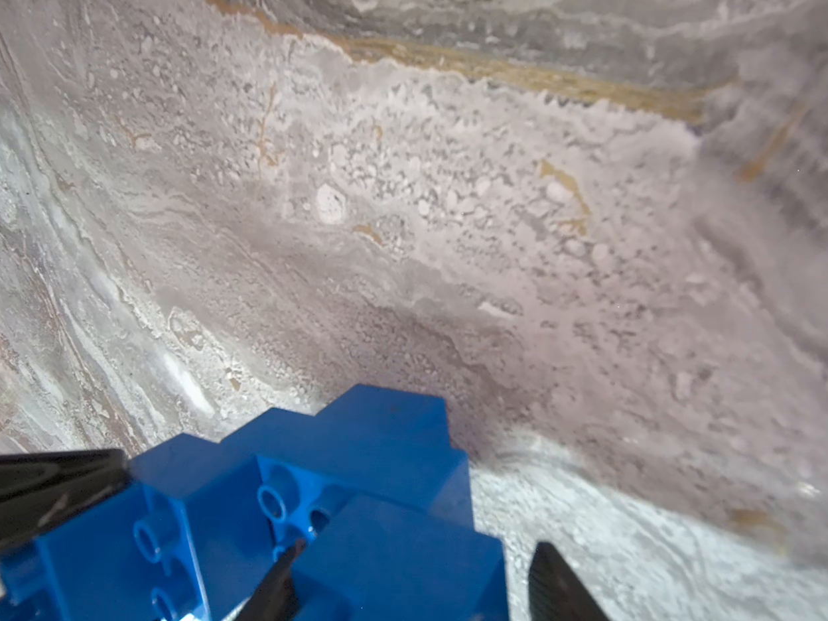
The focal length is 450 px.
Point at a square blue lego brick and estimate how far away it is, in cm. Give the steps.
Location: (401, 560)
Endpoints: (311, 545), (506, 606)
Apparent size = sqrt((506 - 311)^2 + (606 - 545)^2) = 204 px
Actual size ≈ 3.5 cm
Distance = focal length * actual size / apparent size = 450 * 3.5 / 204 = 7.7 cm
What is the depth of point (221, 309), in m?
0.16
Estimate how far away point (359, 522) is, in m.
0.08
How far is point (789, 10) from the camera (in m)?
0.07
